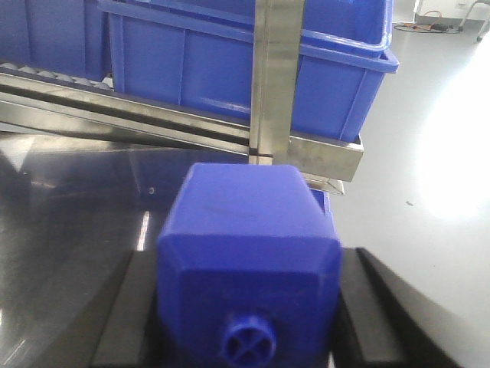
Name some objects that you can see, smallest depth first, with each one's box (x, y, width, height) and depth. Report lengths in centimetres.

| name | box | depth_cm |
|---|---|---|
| metal frame | [0, 0, 364, 195] | 63.5 |
| blue plastic bin | [0, 0, 110, 80] | 67.6 |
| blue plastic bin | [126, 0, 267, 57] | 80.8 |

